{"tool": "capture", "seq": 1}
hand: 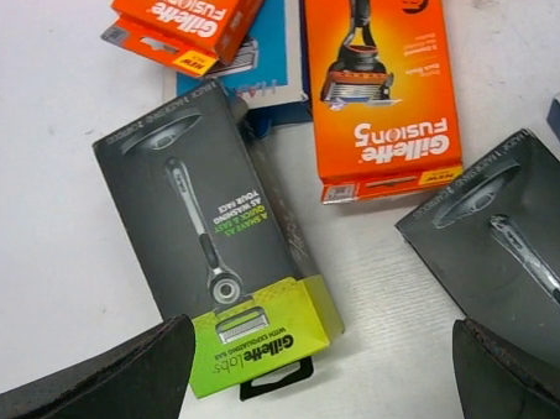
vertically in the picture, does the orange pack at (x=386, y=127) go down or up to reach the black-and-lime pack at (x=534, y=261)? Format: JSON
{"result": "down"}
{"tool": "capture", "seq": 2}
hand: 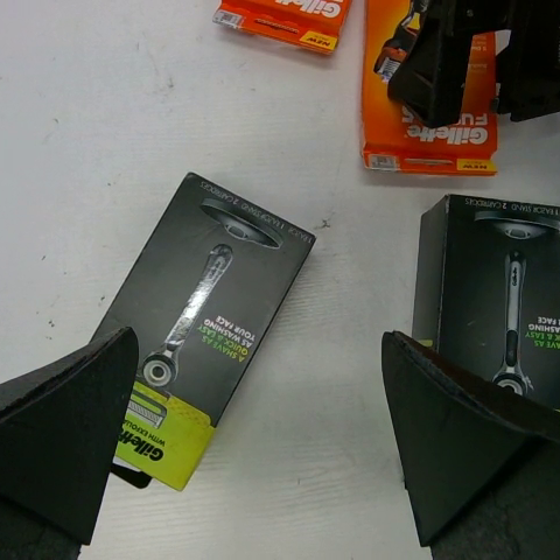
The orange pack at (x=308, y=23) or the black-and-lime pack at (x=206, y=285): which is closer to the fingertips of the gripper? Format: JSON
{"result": "black-and-lime pack"}
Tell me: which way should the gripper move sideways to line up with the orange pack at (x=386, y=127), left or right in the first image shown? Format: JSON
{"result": "right"}
